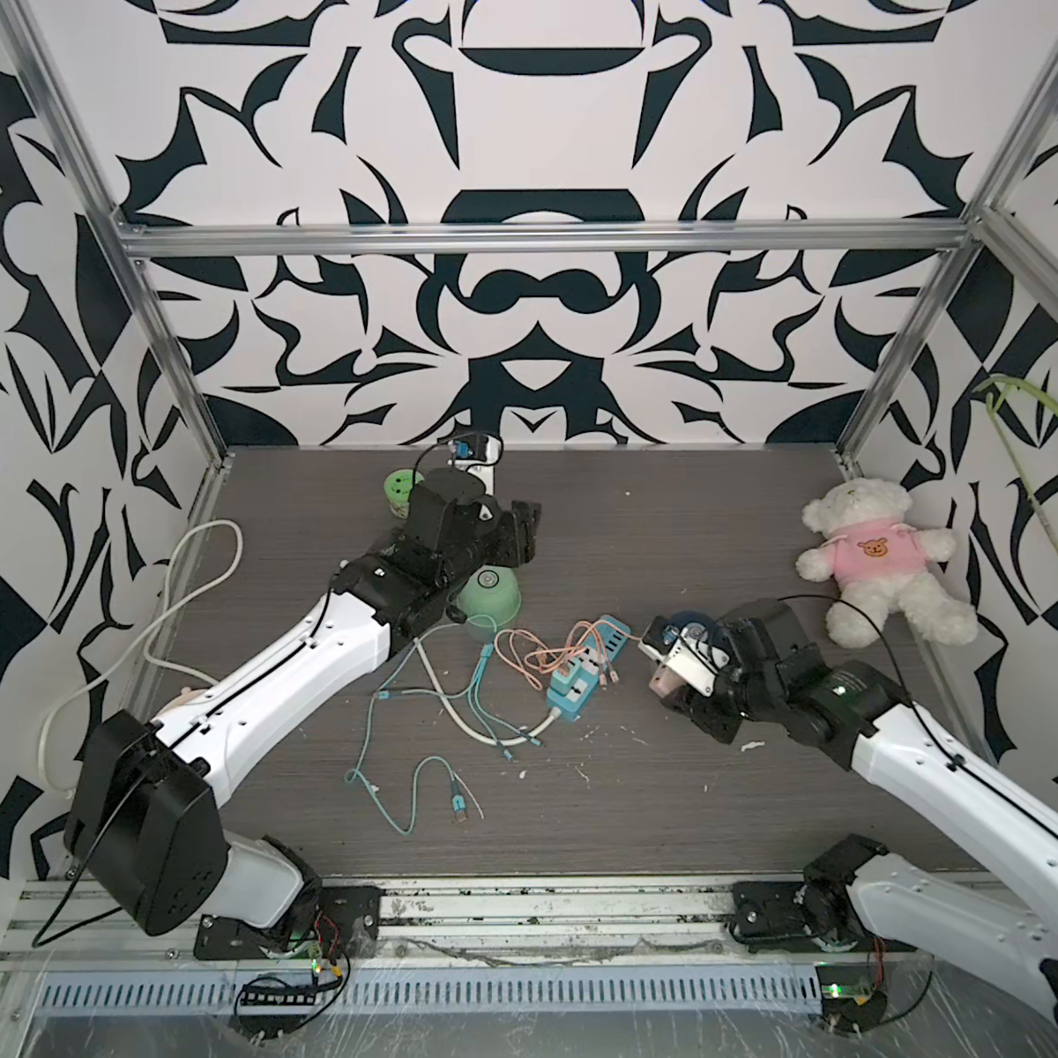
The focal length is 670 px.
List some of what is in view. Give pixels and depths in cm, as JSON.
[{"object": "teal charging cable", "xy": [454, 658], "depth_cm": 94.7}]
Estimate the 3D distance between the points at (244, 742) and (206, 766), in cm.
2.7
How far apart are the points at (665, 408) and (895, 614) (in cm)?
49.5
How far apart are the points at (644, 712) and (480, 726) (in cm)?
22.6
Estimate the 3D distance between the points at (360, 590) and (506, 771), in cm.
41.1
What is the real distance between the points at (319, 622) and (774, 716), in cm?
43.7
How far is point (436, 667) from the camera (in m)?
0.945
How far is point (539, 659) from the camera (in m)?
0.920
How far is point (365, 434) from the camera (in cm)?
124.1
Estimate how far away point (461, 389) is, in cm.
116.9
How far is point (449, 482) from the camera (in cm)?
60.6
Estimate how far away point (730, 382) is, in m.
1.154
